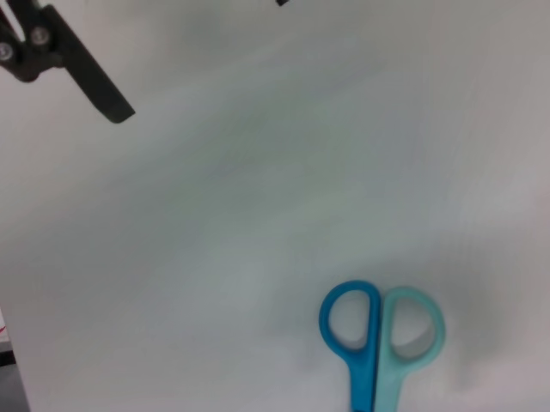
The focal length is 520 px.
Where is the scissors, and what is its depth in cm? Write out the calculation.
Location: (379, 371)
Endpoints: (328, 346), (442, 346)
Size in pixels = 442 - 328 = 114 px
True size ≈ 4.7 cm
Distance = focal length * true size / size in pixels = 520 * 4.7 / 114 = 21.4 cm
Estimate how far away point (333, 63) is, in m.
0.248
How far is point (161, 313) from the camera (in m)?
0.247
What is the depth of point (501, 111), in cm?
23.0
